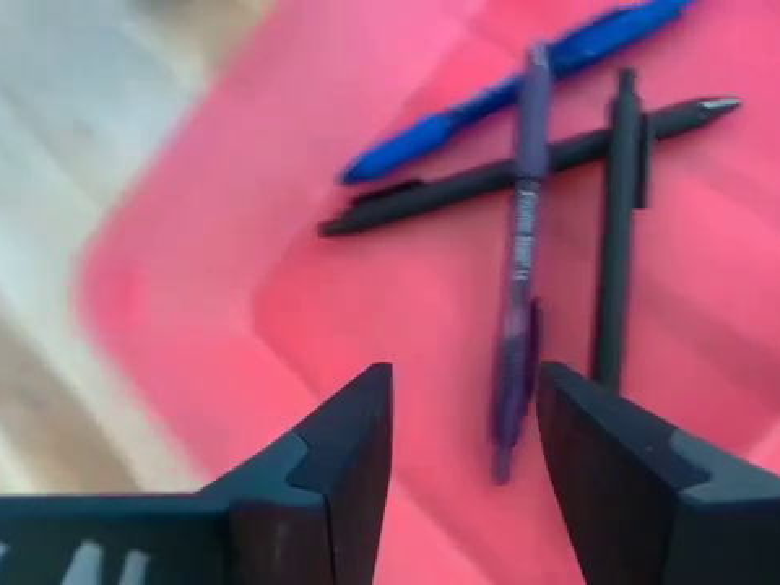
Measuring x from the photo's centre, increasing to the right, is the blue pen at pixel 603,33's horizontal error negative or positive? positive
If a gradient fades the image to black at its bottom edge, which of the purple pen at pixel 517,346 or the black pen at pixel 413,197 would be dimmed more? the purple pen
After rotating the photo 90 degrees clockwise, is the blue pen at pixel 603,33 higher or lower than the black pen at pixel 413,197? lower
